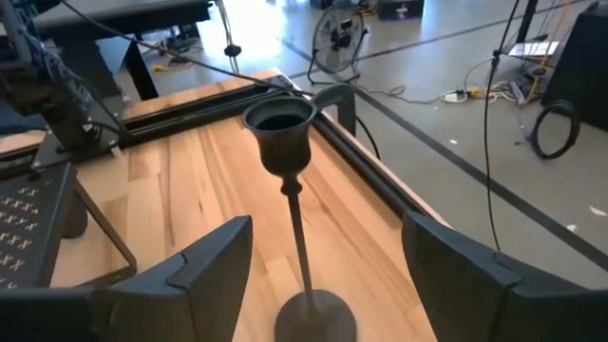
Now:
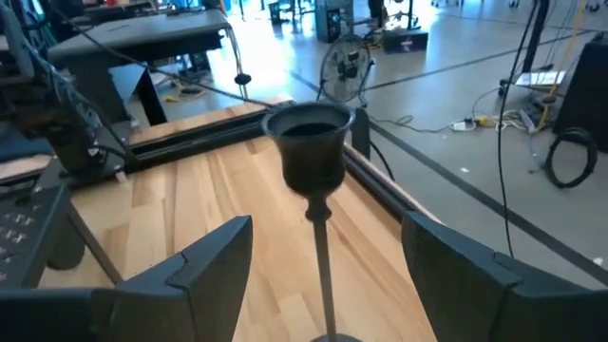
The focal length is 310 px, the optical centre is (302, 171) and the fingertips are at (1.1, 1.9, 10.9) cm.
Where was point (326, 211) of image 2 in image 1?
[298, 187]
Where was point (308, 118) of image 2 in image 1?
[279, 111]
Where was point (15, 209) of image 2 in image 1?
[29, 184]
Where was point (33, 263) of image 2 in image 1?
[49, 242]
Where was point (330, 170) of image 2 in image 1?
[298, 156]
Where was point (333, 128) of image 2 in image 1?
[300, 122]
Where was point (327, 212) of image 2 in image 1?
[299, 187]
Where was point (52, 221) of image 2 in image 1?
[63, 197]
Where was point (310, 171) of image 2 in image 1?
[282, 157]
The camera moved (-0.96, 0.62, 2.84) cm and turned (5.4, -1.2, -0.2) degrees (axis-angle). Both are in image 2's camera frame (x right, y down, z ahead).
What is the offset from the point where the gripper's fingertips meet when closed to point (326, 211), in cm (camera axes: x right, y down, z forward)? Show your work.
In image 1: (298, 187)
Lens distortion: small
Without the rotation = (298, 187) rotated by (-5.4, 1.2, 0.2) degrees = (304, 217)
Disparity in x = 304 − 326 = -22 px
Pixels from centre = 304 − 302 = 2 px
Depth = (focal length × move right − pixels from centre × move ahead) / disparity = (310 × (-0.96) − 2 × 2.84) / (-22) = (-297.6 − 5.68) / (-22) = -303.28 / (-22) = 13.8 cm
Right of the camera = (x − centre x) × depth / focal length = (326 − 302) × 13.8 / 310 = 1.1 cm
Down from the camera = (y − centre y) × depth / focal length = (211 − 171) × 13.8 / 310 = 1.8 cm
Offset = (right, down, depth) − fingertips = (1.1, 1.8, 13.8) − (1.1, 1.9, 10.9) = (0.0, -0.1, 2.9) cm
Between the fingers? no
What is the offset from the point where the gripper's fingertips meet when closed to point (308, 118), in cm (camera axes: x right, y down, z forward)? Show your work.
In image 1: (279, 111)
Lens distortion: small
Without the rotation = (279, 111) rotated by (-5.4, 1.2, 0.2) degrees = (286, 141)
Disparity in y = 141 − 118 = 23 px
Pixels from centre = 141 − 171 = -30 px
Depth = (focal length × move down − pixels from centre × move ahead) / disparity = (310 × 0.62 − (-30) × 2.84) / 23 = (192.2 − (-85.2)) / 23 = 277.4 / 23 = 12.1 cm
Right of the camera = (x − centre x) × depth / focal length = (308 − 302) × 12.1 / 310 = 0.2 cm
Down from the camera = (y − centre y) × depth / focal length = (118 − 171) × 12.1 / 310 = -2.1 cm
Offset = (right, down, depth) − fingertips = (0.2, -2.1, 12.1) − (1.1, 1.9, 10.9) = (-0.9, -4.0, 1.2) cm
Between the fingers? no
